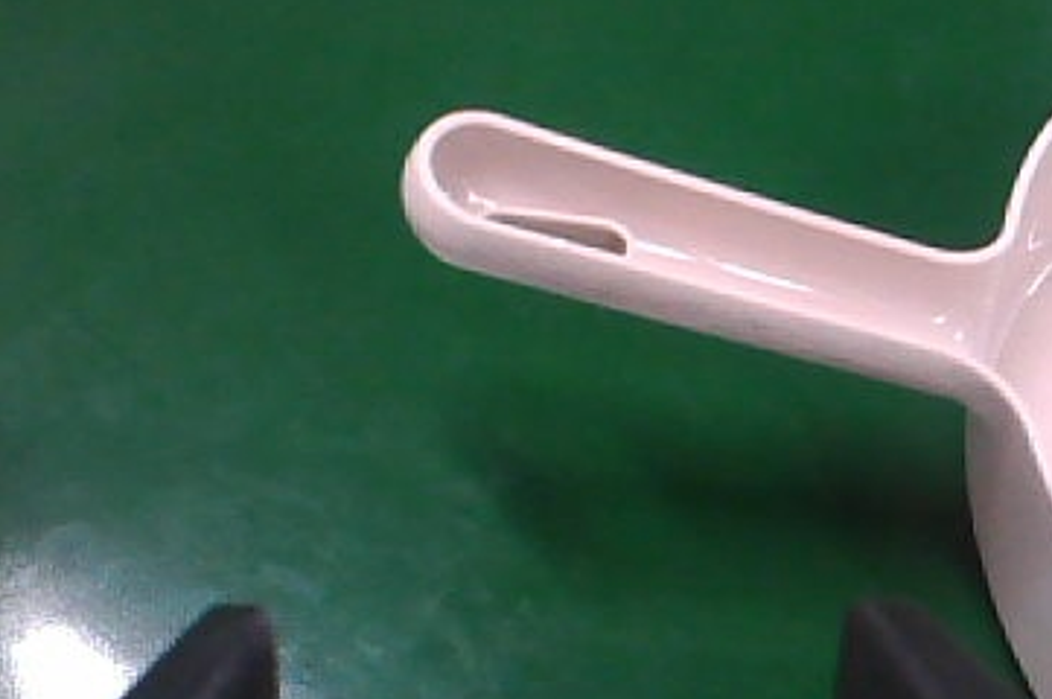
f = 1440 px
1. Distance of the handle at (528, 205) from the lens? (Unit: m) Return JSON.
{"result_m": 0.274}
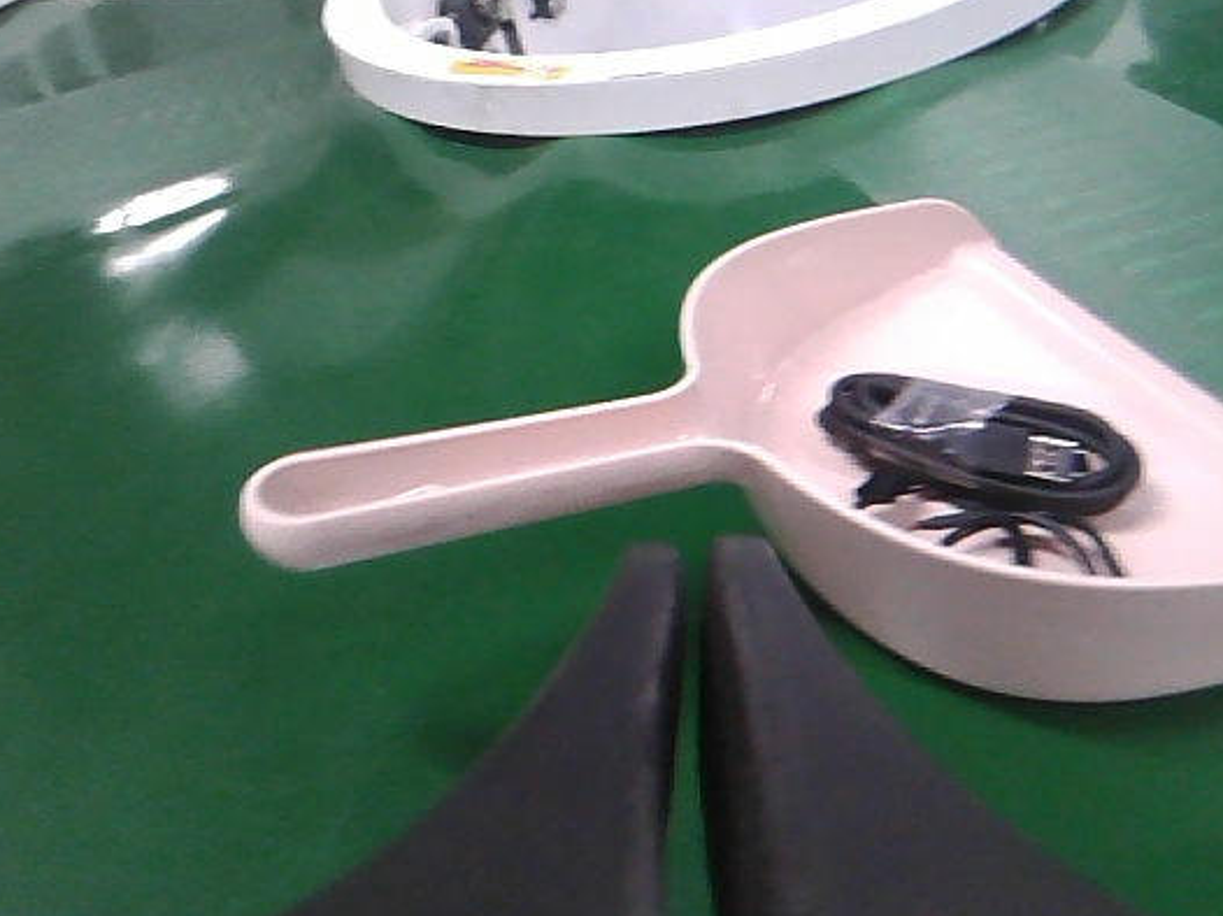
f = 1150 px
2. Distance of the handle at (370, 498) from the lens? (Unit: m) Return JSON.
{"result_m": 0.286}
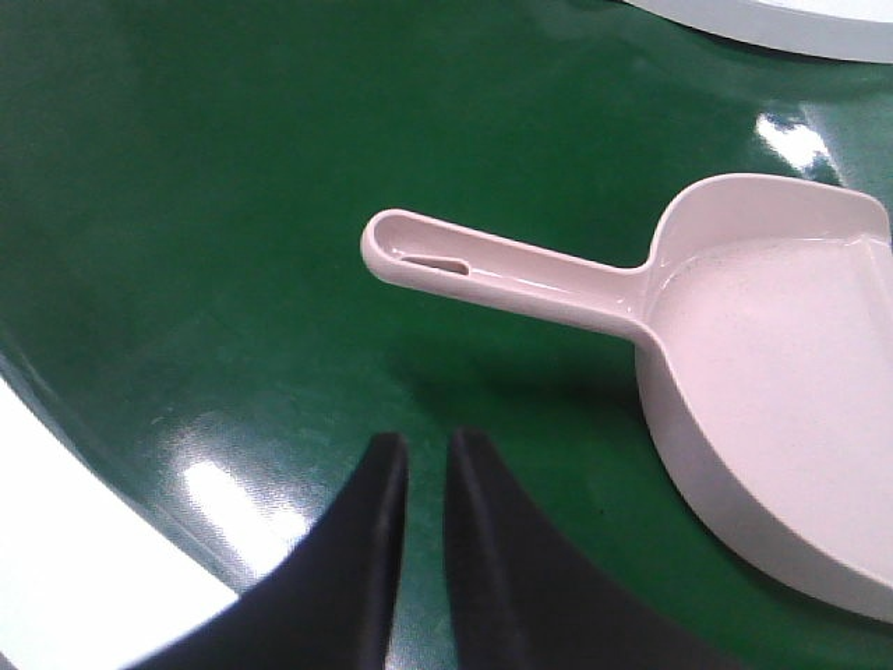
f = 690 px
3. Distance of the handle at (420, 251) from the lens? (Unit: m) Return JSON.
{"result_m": 0.275}
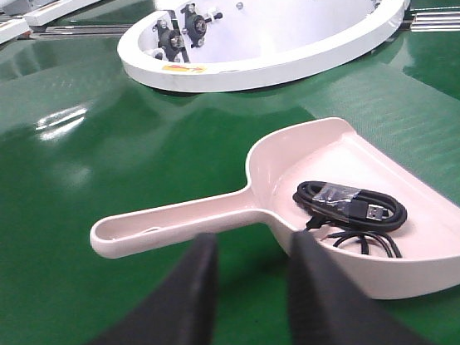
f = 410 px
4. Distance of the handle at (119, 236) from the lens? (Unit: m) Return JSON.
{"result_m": 0.283}
